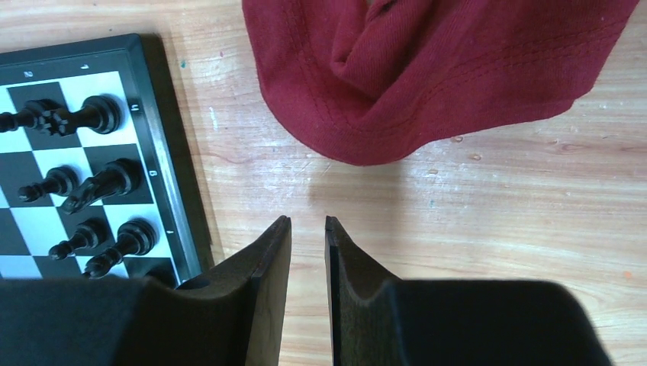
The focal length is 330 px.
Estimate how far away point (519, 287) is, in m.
0.033
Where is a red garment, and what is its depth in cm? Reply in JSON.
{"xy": [391, 75], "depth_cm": 10.1}
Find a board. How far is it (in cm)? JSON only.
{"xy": [115, 66], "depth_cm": 14.3}
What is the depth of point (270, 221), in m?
0.176
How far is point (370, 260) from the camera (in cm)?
9.3
